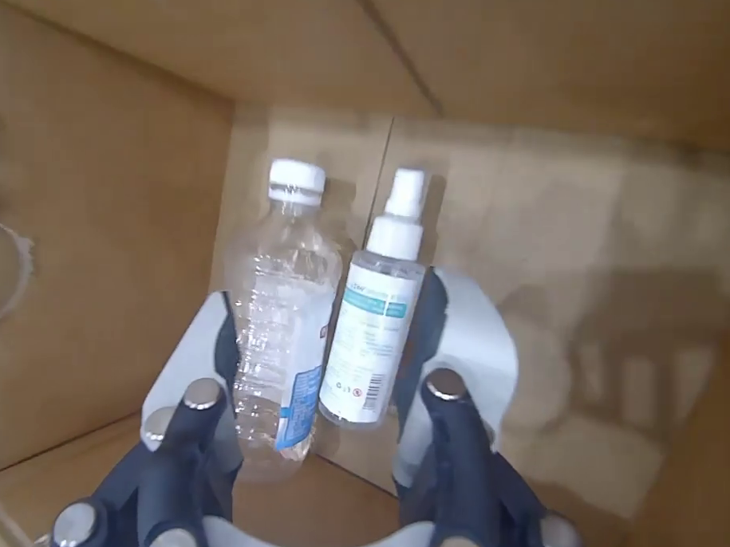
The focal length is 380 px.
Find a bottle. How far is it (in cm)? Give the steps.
Location: (384, 275)
Edges: (343, 427), (415, 169)
Span in the image = √((415 − 343)² + (427 − 169)²) = 268 px
Real span ≈ 13.8 cm
Depth = focal length × real span ÷ span in the image = 380 × 13.8 ÷ 268 = 19.6 cm
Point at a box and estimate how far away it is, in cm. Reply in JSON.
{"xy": [618, 91], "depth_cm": 11.7}
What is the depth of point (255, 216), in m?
0.260
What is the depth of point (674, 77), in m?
0.098
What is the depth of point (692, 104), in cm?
11.0
